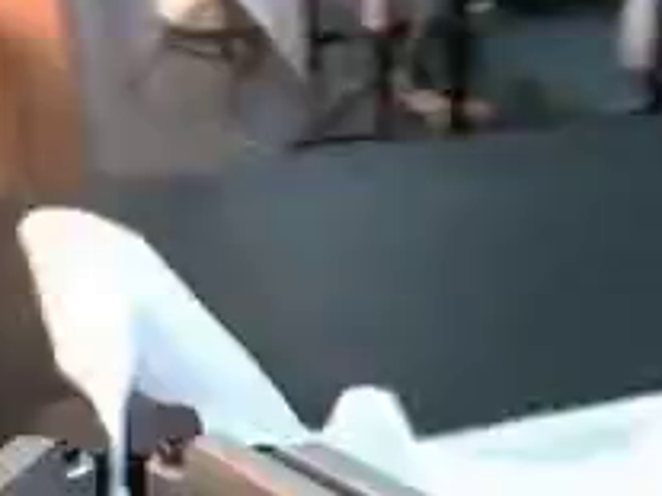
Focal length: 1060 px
### Tell me the distance from the viewpoint to the spot at (119, 193). [centimeters] Roughly is fine. Write numbers in words.
sixty-one centimetres

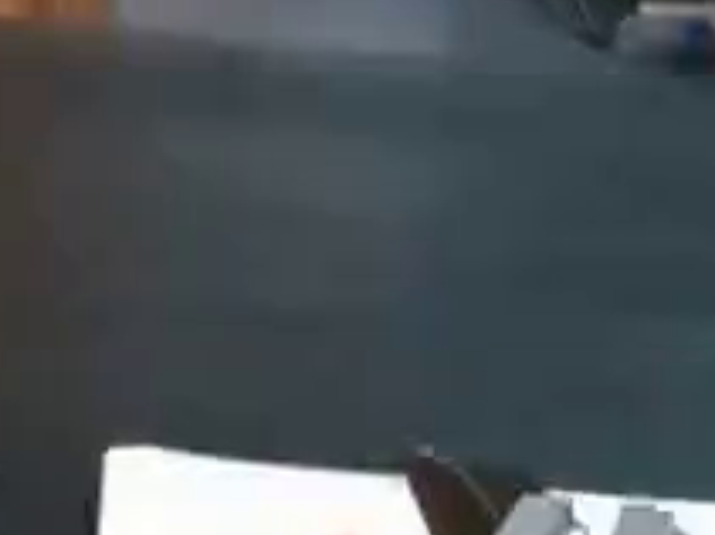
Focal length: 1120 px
### Tell me the distance from the viewpoint to the spot at (669, 418). [centimeters] Roughly is fine. Write numbers in words.
thirty centimetres

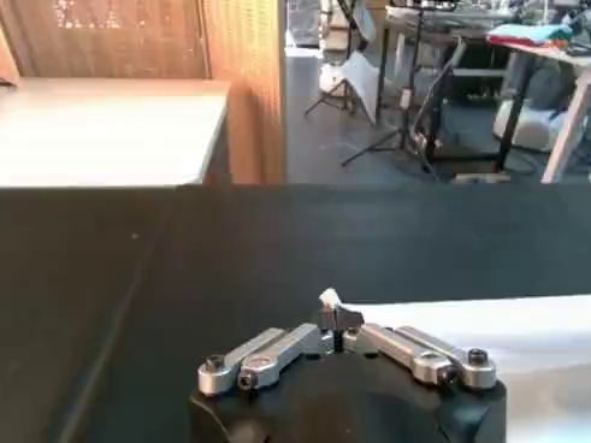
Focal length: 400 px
### Tell me the distance from the viewpoint to the spot at (430, 147). [centimeters] Roughly is fine. Write numbers in words.
two hundred thirty-four centimetres

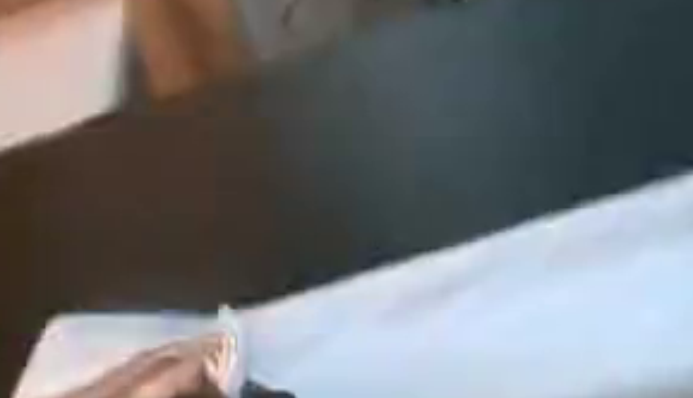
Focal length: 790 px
### Tell me the distance from the viewpoint to the spot at (324, 17). [centimeters] Roughly is fine. Write numbers in words.
three hundred forty-three centimetres

